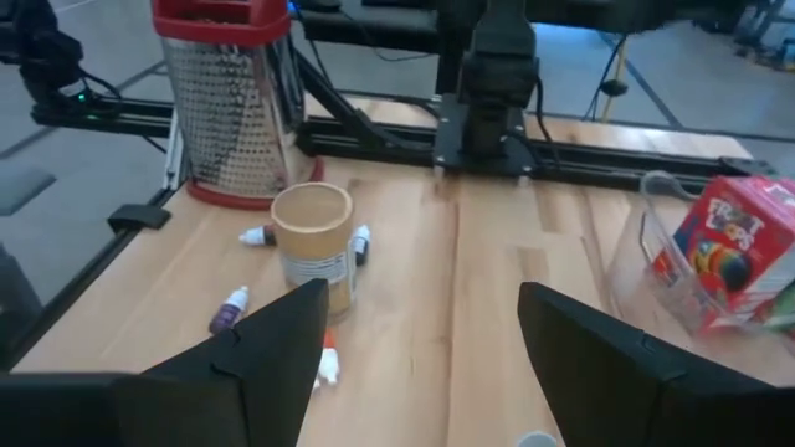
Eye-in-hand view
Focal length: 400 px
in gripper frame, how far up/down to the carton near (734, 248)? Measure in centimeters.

down: 6.9cm

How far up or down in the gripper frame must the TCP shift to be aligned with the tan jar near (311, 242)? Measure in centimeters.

down: 5.5cm

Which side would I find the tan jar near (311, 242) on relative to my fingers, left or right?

left

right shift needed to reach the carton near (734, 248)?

yes

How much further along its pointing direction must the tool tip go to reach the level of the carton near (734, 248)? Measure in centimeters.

18.6cm

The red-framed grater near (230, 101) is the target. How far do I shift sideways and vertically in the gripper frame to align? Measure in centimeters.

left: 17.5cm; up: 3.1cm

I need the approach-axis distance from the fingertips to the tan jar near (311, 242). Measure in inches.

6.4in

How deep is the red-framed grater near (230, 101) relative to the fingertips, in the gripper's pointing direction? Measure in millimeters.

322mm

